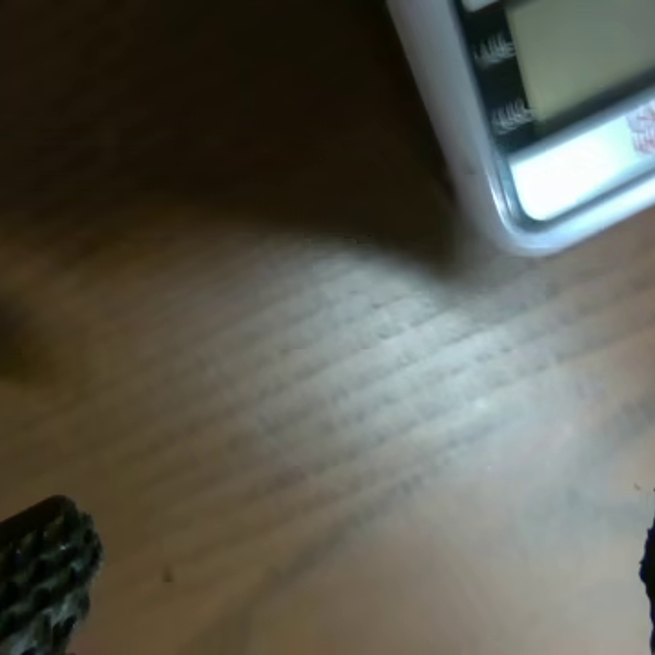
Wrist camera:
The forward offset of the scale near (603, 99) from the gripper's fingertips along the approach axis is 2.9 cm.
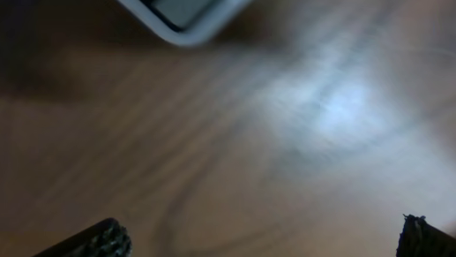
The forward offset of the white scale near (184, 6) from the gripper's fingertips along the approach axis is 3.7 cm.
